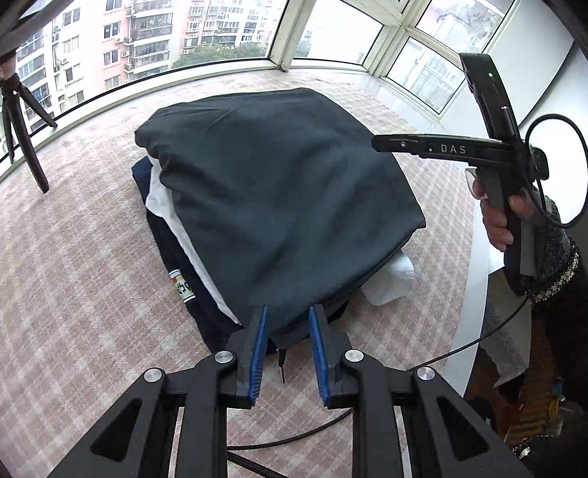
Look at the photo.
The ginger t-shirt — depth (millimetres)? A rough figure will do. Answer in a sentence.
This photo doesn't show any ginger t-shirt.
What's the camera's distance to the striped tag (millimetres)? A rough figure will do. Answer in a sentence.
The striped tag sits about 180 millimeters away.
